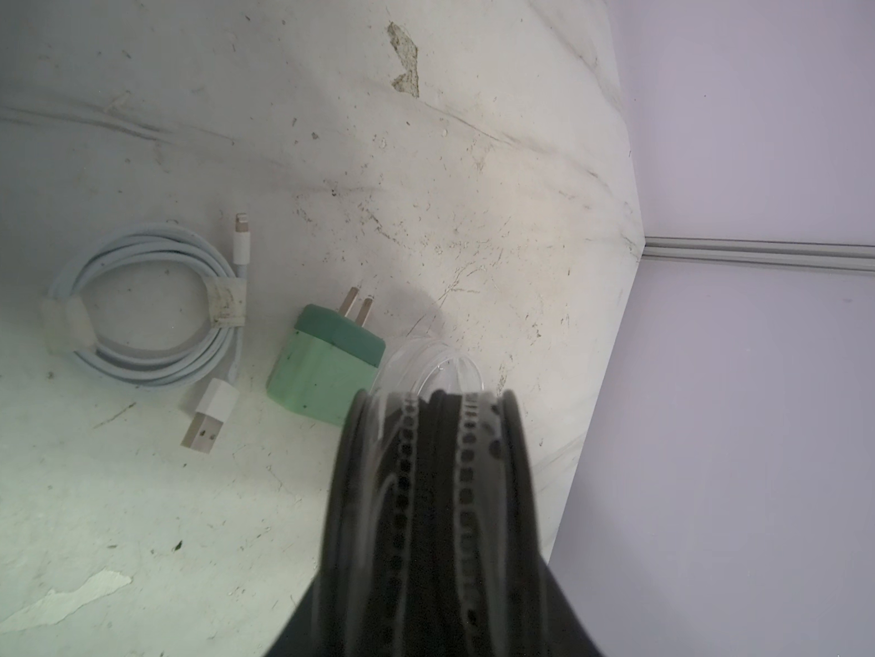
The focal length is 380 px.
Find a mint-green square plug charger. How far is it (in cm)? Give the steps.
Location: (332, 352)
Edge pixels: (292, 333), (376, 375)
Apparent size = √((376 - 292)² + (375 - 333)²) = 94 px
Physical size ≈ 4.4 cm
Depth = focal length · physical size / apparent size = 380 · 4.4 / 94 = 17.8 cm
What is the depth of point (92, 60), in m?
0.116
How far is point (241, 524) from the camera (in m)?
0.180
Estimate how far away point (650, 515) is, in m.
0.594
